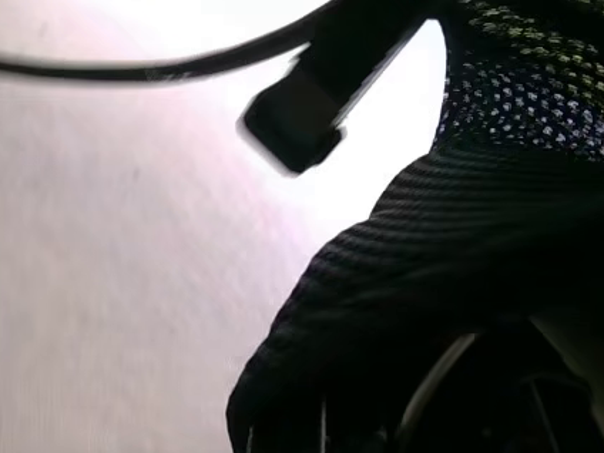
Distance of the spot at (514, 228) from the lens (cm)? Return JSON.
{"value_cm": 6.4}
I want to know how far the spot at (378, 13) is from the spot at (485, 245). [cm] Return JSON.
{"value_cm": 3.7}
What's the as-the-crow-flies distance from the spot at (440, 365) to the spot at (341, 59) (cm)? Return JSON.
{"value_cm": 4.6}
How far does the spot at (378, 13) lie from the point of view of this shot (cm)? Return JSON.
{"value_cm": 7.8}
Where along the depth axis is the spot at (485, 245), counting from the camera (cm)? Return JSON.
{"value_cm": 6.4}
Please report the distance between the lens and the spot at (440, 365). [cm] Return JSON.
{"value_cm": 6.5}
